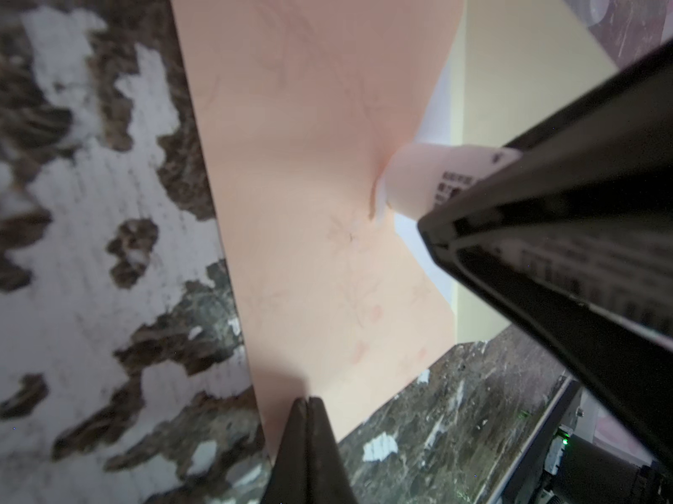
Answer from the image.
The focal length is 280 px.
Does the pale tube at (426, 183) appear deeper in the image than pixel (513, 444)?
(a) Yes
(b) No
(b)
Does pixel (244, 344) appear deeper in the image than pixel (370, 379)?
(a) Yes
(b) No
(b)
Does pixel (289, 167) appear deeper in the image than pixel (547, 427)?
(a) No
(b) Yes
(a)
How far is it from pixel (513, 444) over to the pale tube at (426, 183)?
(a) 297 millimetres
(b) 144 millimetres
(a)
